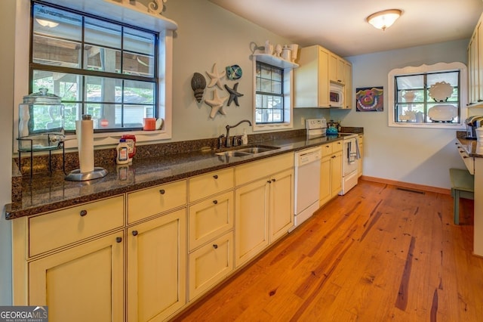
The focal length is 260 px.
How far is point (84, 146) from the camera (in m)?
1.371
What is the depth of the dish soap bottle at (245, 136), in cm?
293.8
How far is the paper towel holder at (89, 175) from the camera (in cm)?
135.1
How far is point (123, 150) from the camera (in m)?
1.796
